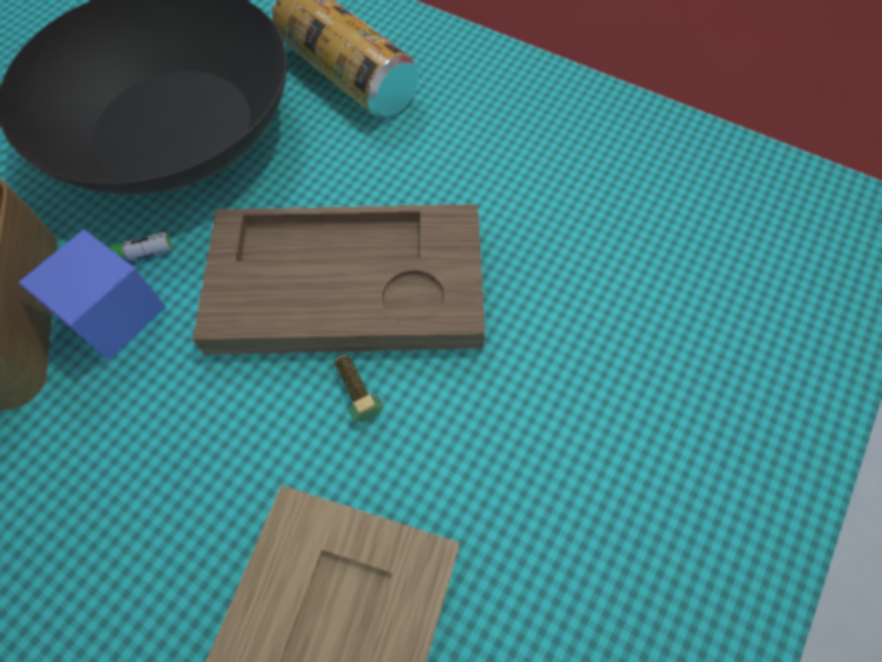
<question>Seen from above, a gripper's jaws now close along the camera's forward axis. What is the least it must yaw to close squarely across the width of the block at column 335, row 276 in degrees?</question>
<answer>1</answer>
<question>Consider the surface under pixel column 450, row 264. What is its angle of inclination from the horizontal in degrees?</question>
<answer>0</answer>
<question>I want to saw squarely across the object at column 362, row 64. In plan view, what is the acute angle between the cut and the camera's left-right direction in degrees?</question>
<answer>42</answer>
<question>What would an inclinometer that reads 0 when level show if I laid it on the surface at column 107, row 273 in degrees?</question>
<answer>0</answer>
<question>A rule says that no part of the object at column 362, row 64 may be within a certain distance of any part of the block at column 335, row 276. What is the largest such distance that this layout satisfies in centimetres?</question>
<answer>9.6</answer>
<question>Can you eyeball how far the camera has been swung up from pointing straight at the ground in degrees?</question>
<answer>27</answer>
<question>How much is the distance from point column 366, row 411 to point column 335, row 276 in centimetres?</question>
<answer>9.7</answer>
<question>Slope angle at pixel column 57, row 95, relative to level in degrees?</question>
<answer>47</answer>
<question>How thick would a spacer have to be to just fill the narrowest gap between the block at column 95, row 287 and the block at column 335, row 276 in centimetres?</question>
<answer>3.2</answer>
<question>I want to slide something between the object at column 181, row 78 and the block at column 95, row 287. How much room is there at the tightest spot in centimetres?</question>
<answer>3.4</answer>
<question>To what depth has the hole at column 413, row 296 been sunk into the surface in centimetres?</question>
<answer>0.5</answer>
